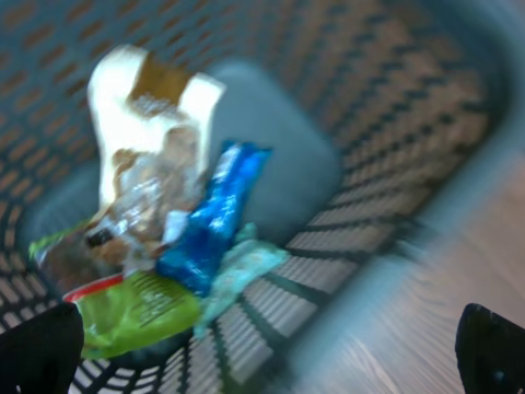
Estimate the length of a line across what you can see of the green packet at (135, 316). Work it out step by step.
Physical span: about 7.2 cm
Opposite edges: (122, 275), (146, 346)
Span in the image = sqrt((146 - 122)^2 + (346 - 275)^2) = 75 px
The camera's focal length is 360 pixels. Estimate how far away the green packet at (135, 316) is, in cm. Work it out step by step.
Depth = focal length * physical span / span in the image = 360 * 7.2 / 75 = 34.6 cm
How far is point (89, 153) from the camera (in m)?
0.410
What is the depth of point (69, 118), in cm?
34.4
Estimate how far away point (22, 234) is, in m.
0.389
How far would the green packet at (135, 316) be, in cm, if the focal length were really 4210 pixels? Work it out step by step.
Depth = focal length * physical span / span in the image = 4210 * 7.2 / 75 = 404.2 cm
